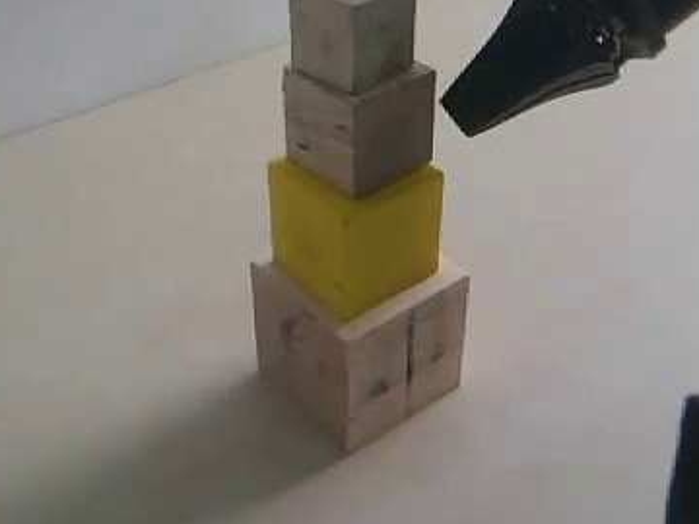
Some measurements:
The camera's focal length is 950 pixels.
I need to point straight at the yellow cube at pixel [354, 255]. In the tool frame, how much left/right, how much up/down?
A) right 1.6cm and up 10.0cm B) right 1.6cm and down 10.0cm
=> B
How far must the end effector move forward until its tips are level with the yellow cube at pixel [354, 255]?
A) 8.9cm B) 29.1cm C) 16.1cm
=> B
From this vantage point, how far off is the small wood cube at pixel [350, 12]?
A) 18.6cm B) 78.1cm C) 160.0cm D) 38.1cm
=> D
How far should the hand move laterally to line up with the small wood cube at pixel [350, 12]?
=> Right 1.3cm.
